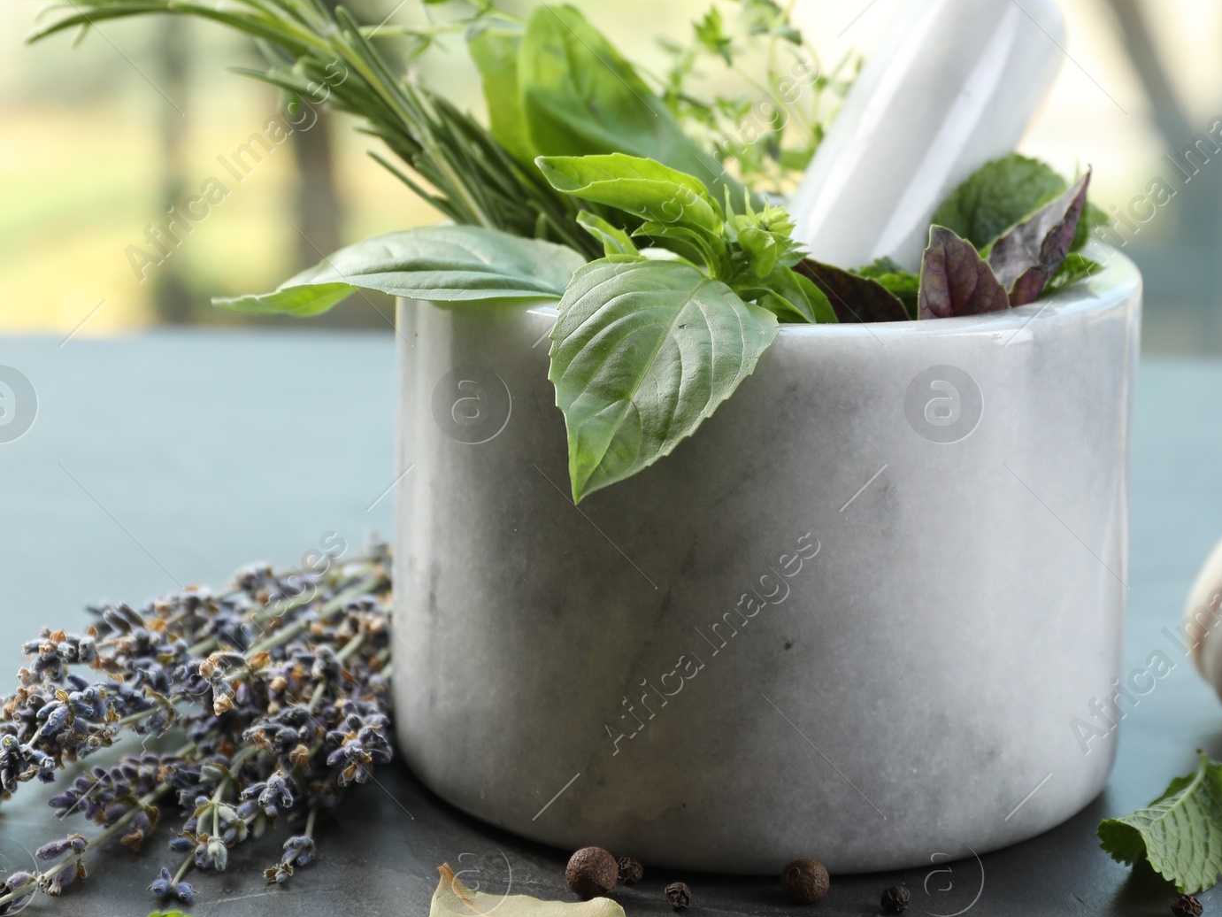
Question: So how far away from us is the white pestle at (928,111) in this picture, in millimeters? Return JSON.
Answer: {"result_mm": 511}

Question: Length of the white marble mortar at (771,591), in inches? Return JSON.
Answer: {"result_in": 4.6}

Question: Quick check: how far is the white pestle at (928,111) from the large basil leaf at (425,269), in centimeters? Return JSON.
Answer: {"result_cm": 11.0}

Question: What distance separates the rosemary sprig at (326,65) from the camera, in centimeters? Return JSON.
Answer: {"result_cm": 49.1}

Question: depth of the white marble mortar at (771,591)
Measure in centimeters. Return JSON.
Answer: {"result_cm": 43.8}

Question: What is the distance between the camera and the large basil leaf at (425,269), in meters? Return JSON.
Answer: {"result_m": 0.449}

